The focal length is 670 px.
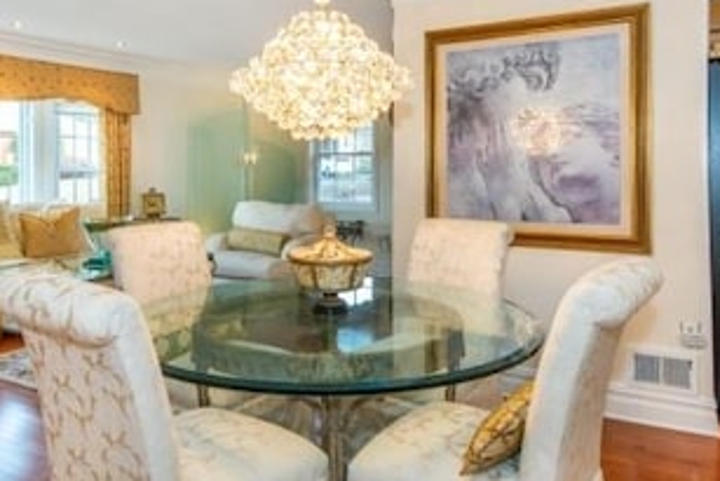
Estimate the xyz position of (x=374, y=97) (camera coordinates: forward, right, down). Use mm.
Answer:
(2354, 46, -517)

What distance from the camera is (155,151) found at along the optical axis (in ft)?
21.6

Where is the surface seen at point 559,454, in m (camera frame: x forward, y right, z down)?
(1.51, 0.43, 0.46)

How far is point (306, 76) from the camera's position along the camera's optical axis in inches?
87.1

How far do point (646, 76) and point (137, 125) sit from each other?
15.8 ft

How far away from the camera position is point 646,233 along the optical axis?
3.17 metres

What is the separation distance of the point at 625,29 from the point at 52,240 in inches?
170

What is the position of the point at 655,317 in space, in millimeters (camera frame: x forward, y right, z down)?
(3198, 1376, 351)

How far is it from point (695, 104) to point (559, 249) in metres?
0.91

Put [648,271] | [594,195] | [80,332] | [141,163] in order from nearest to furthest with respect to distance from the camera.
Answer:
[80,332] < [648,271] < [594,195] < [141,163]

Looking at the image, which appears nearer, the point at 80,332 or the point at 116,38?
the point at 80,332

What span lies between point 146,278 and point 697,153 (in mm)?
2491

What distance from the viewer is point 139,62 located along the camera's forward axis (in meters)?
6.22

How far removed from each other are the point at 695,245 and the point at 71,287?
2.75 meters

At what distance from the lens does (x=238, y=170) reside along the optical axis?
24.0ft

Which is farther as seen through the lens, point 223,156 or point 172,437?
point 223,156

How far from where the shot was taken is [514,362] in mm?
1872

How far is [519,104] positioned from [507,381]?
57.1 inches

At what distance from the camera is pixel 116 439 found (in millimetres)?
1387

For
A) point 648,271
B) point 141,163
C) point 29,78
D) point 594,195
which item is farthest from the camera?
point 141,163

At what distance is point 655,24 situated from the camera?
3081mm

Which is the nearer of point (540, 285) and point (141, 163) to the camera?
point (540, 285)

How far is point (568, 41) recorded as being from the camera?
3260 millimetres
